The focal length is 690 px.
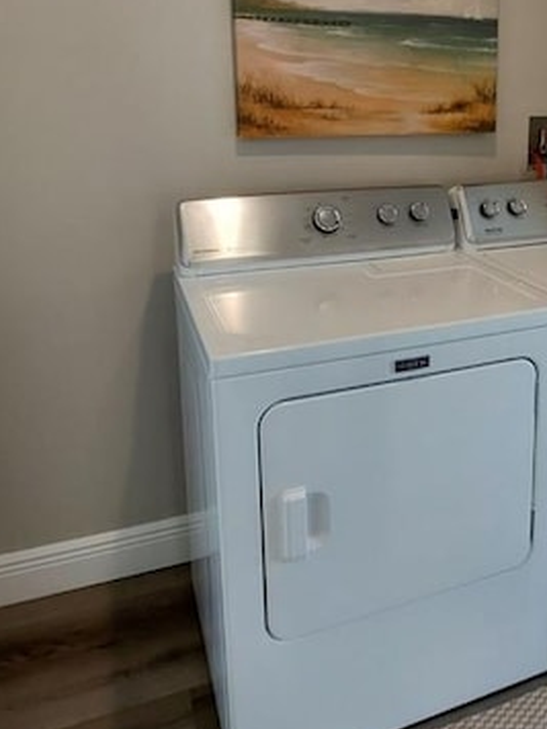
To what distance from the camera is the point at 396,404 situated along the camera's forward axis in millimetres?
1376

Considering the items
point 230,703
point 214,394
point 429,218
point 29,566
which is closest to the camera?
point 214,394

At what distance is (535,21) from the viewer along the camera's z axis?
189 centimetres

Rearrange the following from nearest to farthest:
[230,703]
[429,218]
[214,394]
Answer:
[214,394] → [230,703] → [429,218]

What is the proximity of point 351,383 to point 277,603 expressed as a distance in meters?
0.44

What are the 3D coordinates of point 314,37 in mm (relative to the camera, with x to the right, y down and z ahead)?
(105, -896, 1766)

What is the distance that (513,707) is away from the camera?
1.73 m

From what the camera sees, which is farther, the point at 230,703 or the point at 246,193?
the point at 246,193

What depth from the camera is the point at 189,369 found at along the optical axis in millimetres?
1738

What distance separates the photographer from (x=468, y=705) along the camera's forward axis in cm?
175

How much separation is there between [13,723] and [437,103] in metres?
1.81

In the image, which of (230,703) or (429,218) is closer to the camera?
(230,703)

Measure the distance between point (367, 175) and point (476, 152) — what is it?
14.6 inches

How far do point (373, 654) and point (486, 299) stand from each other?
76 cm

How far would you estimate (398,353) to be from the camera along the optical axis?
1343 mm

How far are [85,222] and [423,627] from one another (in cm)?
127

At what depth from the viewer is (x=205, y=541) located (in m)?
1.68

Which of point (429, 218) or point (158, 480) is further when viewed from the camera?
point (158, 480)

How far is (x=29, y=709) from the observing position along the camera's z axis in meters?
1.94

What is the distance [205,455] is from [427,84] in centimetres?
118

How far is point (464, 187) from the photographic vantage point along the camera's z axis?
1.87 meters

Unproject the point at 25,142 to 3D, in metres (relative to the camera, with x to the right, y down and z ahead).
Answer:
(-0.60, -0.57, 1.80)

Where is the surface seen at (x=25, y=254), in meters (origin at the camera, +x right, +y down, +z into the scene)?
(-0.61, -0.31, 1.92)
